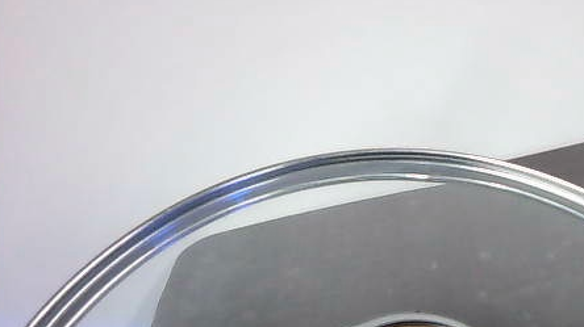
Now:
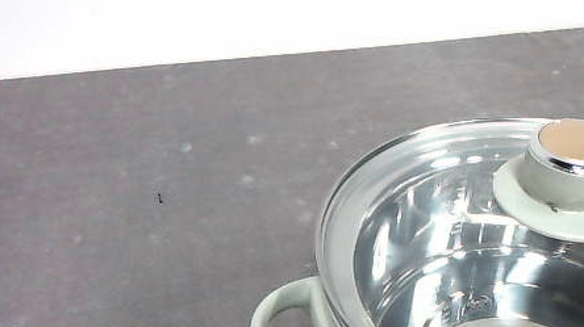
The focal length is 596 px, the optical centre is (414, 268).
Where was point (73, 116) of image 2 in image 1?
[349, 241]
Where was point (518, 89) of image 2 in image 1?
out of view
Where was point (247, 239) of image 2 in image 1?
out of view
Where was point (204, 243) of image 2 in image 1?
out of view
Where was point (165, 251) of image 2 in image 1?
out of view
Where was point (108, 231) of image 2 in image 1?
out of view
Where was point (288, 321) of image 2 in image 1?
out of view
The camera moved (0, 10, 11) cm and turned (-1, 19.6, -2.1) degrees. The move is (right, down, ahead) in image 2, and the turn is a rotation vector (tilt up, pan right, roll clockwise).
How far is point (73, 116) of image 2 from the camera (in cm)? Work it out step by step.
Same point in image 1: (349, 241)
Lens distortion: small
Without the rotation = (349, 241) rotated by (1, -19.6, 2.1) degrees = (127, 220)
Parallax in y = 220 - 116 = 104 px
Pixels from centre = 220 - 268 = -48 px
Depth = (focal length * move down - pixels from centre * move ahead) / parallax = (596 * 10 - (-48) * 11) / 104 = (5960 - (-528)) / 104 = 6488 / 104 = 62.4 cm
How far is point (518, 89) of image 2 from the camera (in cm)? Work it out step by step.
Same point in image 1: out of view, so can't triangulate
Estimated depth ~ 71.3 cm
